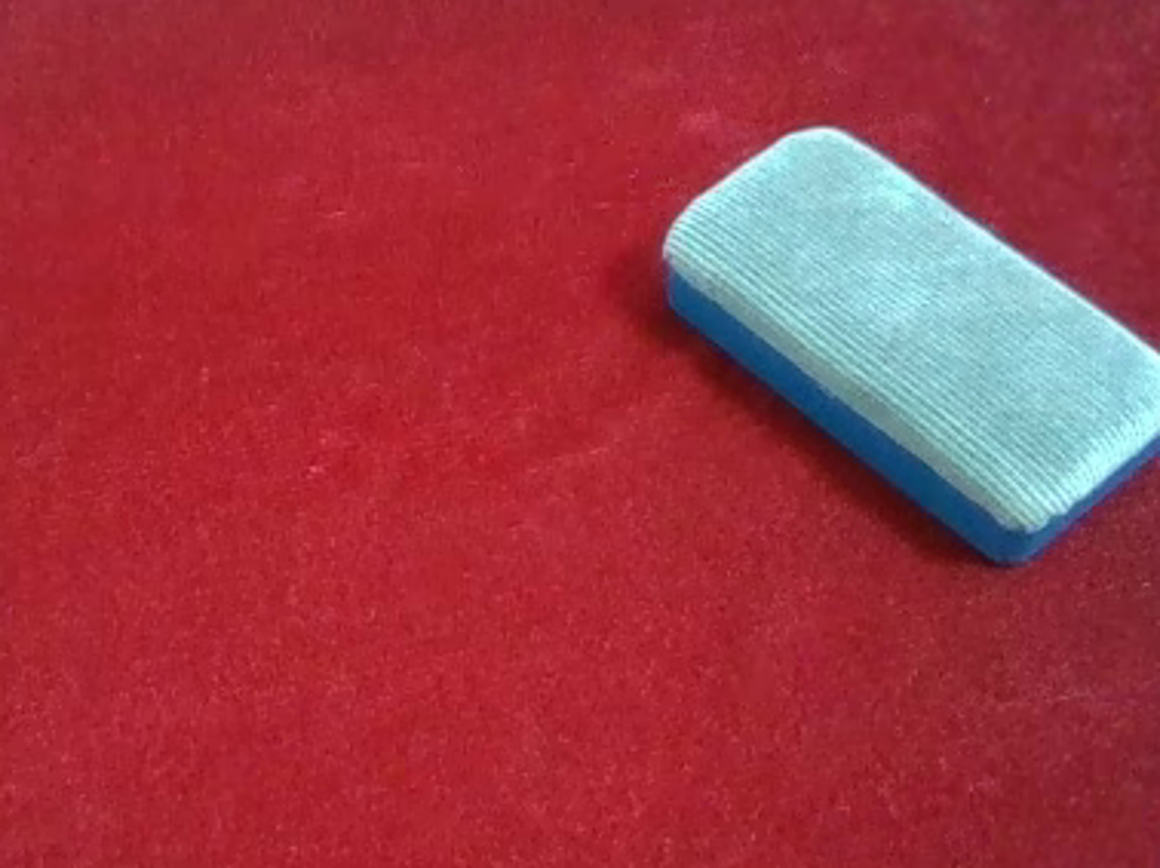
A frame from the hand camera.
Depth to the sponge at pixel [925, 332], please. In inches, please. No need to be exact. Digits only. 16
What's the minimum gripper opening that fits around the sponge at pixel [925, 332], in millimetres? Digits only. 56
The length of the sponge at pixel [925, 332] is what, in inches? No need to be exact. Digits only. 4
